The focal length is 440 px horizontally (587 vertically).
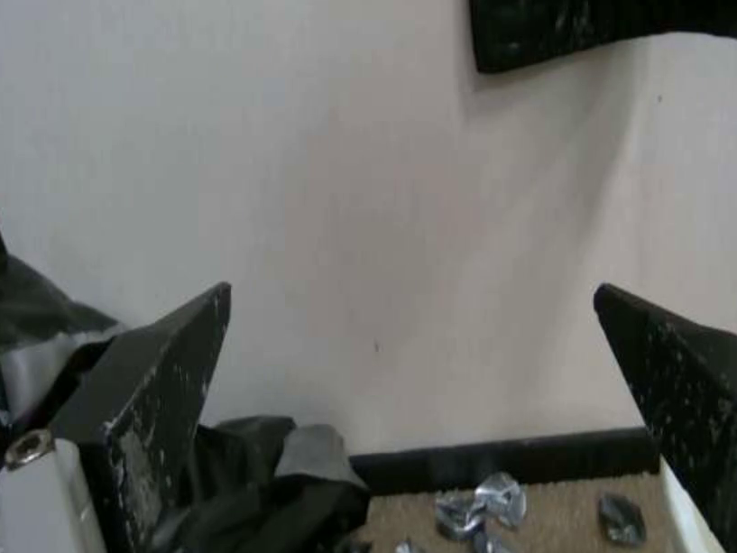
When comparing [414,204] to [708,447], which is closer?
[708,447]

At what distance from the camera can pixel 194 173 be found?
42.0cm

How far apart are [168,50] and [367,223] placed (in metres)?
0.21

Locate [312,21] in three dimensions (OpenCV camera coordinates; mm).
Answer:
(-46, -162, 376)

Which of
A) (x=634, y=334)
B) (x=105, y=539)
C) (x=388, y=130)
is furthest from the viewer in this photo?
(x=388, y=130)

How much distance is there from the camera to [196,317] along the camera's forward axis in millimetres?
103

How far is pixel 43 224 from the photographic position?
437 mm

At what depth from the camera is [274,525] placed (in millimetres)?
349

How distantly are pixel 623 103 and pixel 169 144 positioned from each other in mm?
419

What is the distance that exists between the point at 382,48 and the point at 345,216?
122 millimetres

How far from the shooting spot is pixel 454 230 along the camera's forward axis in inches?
17.38

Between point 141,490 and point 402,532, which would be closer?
point 141,490

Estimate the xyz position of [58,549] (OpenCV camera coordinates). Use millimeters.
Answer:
(-43, 29, 61)

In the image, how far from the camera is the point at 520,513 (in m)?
0.52

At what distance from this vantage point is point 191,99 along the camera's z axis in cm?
39.8

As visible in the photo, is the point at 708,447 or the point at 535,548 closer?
the point at 708,447

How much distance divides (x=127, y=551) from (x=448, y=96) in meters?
0.38

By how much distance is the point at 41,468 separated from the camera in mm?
65

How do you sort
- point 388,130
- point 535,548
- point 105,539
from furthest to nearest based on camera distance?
point 535,548, point 388,130, point 105,539

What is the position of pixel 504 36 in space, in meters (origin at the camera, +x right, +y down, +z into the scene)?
(0.114, -0.150, 0.367)

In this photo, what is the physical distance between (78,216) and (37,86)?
0.09 meters

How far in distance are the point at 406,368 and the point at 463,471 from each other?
0.445ft

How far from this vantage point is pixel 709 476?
8.5 centimetres
